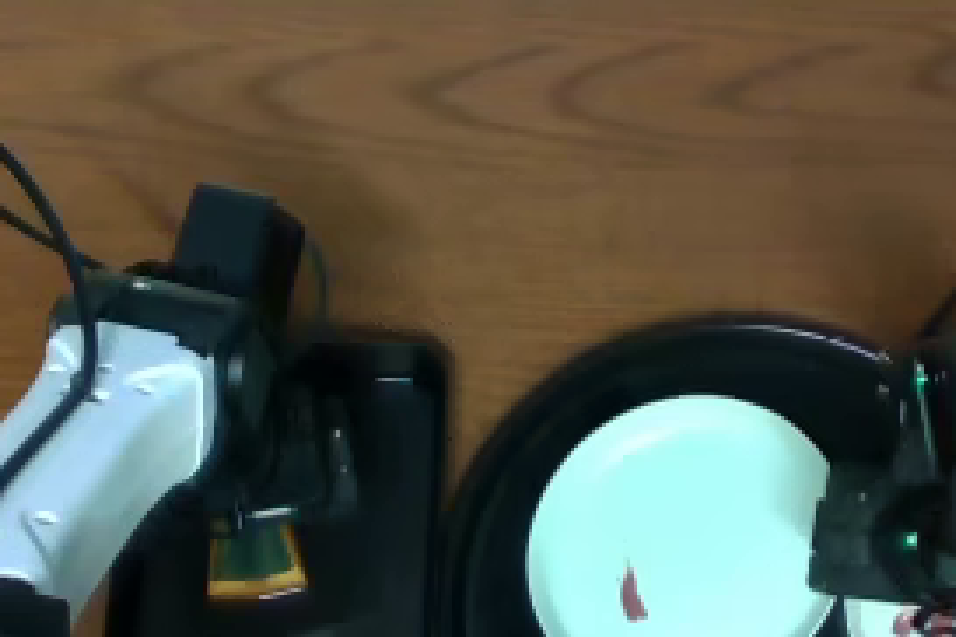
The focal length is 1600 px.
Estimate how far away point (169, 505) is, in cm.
82.6
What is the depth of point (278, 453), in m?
0.83
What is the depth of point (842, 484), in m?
0.76
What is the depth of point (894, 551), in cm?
74.8
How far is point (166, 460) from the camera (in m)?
0.62
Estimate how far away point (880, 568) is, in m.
0.77
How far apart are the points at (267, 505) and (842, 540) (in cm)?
28.9
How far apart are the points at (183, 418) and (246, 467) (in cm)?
16.2
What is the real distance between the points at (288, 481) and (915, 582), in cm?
31.6
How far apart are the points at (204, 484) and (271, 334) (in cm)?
8.6
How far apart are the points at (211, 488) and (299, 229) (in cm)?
13.6
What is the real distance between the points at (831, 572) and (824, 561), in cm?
0.6
